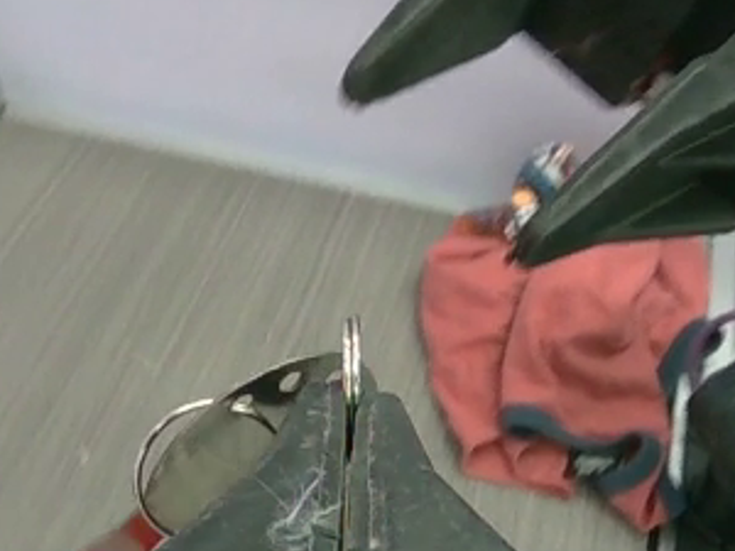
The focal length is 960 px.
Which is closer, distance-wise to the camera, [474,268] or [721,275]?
[474,268]

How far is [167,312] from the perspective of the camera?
774 millimetres

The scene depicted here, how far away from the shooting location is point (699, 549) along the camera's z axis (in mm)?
631

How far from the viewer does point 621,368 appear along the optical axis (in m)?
0.702

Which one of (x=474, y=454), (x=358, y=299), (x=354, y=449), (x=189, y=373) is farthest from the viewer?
(x=358, y=299)

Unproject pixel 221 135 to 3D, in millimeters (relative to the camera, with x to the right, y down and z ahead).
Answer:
(-144, -137, 947)

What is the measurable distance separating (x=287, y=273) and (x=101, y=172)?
0.717 feet

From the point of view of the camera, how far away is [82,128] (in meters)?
0.935

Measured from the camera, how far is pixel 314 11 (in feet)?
2.716

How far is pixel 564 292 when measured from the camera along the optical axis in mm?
696

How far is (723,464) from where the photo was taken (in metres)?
0.563

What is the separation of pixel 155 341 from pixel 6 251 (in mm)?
172

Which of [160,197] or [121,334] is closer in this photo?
[121,334]

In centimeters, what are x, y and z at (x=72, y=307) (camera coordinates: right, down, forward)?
(-23.9, 2.6, 77.4)

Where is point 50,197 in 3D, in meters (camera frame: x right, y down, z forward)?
(-0.287, -0.071, 0.863)

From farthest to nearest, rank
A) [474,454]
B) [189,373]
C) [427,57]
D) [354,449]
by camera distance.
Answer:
[189,373], [474,454], [427,57], [354,449]

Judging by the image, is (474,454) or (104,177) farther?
(104,177)

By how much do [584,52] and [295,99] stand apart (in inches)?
25.62

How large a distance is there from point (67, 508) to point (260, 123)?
16.90 inches

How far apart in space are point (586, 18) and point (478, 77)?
22.57 inches

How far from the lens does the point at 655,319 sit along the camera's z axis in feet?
2.427

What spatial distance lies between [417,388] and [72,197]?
36.8 cm

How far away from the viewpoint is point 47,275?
798 mm
